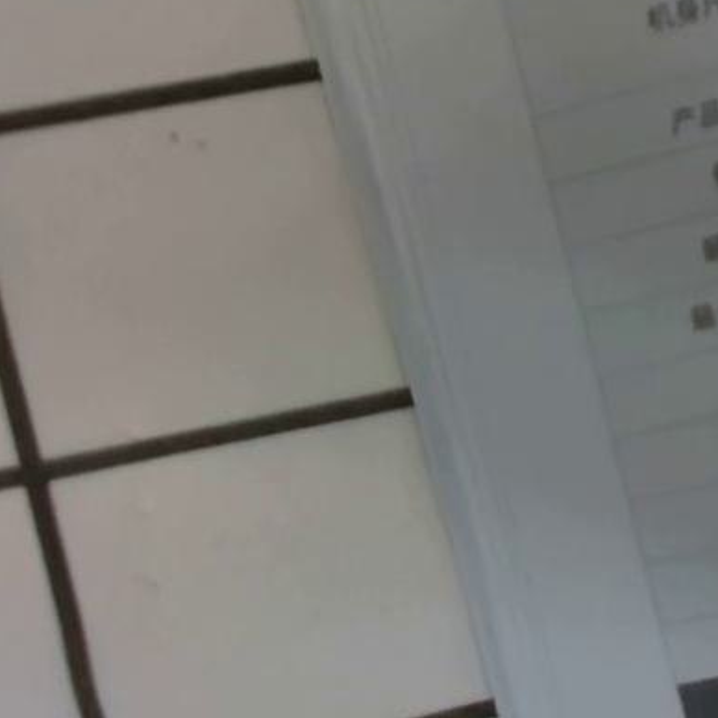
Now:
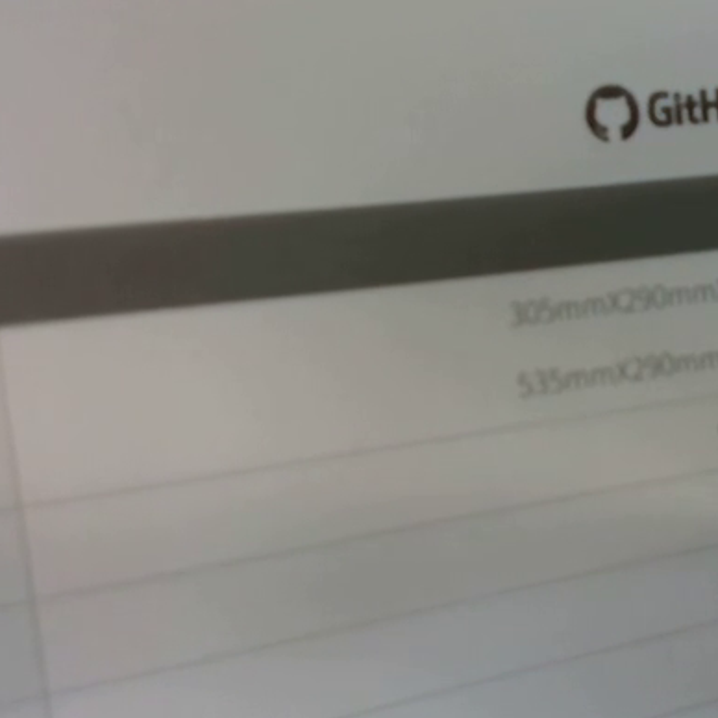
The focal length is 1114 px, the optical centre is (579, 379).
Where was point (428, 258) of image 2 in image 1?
out of view
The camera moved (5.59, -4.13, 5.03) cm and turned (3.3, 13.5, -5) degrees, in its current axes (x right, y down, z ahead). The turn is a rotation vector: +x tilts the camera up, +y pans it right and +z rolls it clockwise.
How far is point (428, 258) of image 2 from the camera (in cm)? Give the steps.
Match in image 1: out of view, so can't triangulate
Depth: about 12.5 cm
